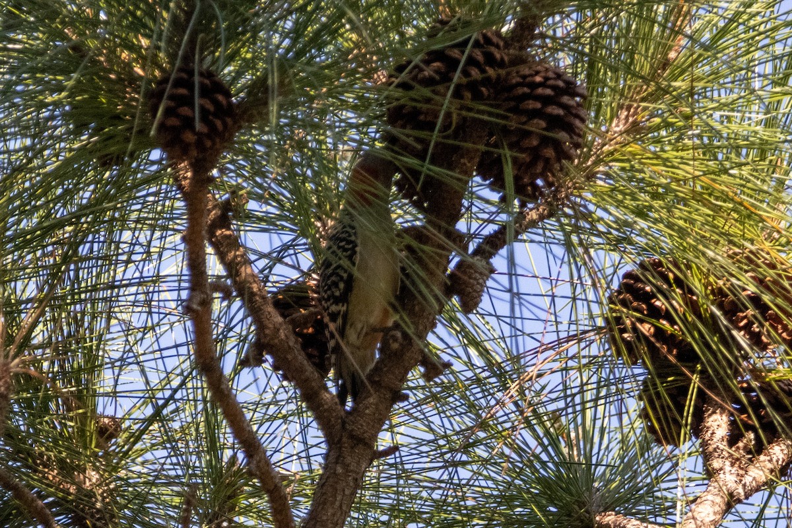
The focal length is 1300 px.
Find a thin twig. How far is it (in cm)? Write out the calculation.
Position in the image: (272, 324)
Edges: (208, 195), (336, 440)
Size in the image = sqrt((336 - 208)**2 + (440 - 195)**2) = 276 px
True size ~ 18.7 cm
Depth = focal length * true size / size in the image = 1300 * 18.7 / 276 = 88.1 cm
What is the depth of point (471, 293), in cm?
90.9
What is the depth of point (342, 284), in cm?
127.6
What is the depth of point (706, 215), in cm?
84.3
